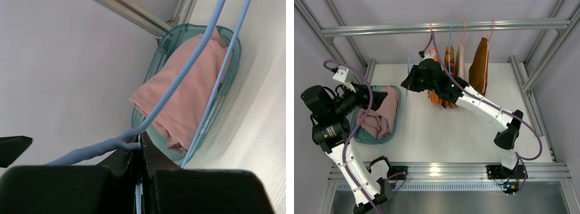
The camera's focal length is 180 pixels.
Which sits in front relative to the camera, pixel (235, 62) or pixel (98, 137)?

pixel (235, 62)

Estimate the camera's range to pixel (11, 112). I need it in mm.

445

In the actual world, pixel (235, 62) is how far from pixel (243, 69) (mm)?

82

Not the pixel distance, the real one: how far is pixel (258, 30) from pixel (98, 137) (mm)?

582

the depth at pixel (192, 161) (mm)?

497

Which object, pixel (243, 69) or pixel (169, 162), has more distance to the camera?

pixel (243, 69)

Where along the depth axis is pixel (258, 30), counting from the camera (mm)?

415

